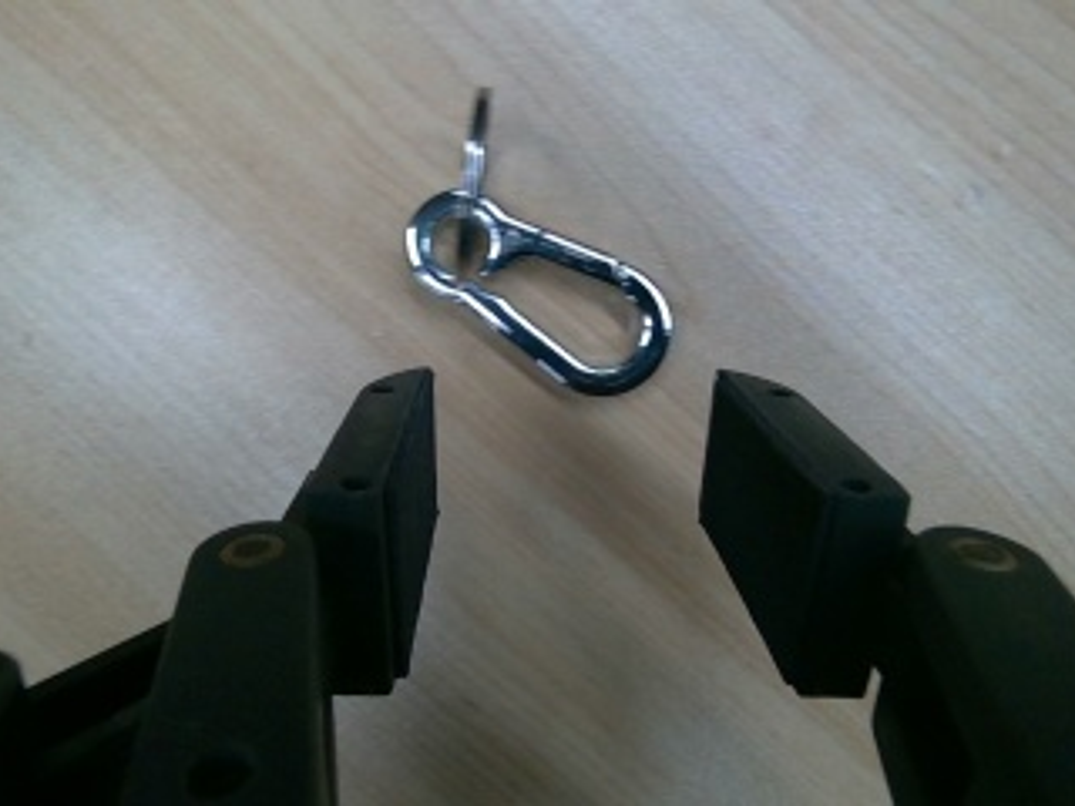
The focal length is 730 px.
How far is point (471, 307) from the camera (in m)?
0.129
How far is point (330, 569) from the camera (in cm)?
7.3
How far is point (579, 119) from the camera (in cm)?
12.8
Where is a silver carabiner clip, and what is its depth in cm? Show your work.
Position in the image: (522, 240)
Endpoints: (453, 188), (628, 388)
Size in the image = √((628 - 453)² + (388 - 188)²) = 266 px
Physical size ≈ 4.6 cm
Depth = focal length × physical size / size in the image = 730 × 4.6 / 266 = 12.6 cm
